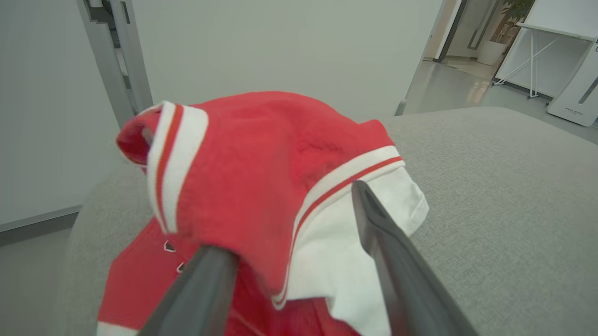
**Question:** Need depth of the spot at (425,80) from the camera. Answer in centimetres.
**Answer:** 257.3 centimetres.

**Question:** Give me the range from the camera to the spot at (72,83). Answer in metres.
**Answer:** 0.407 metres.

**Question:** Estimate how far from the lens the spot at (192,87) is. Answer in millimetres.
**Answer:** 526 millimetres.

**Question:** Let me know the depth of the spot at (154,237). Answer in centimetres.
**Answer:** 17.5 centimetres.

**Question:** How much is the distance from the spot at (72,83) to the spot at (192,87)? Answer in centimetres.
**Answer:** 21.5 centimetres.

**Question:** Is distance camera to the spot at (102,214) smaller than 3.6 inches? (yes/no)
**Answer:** No.

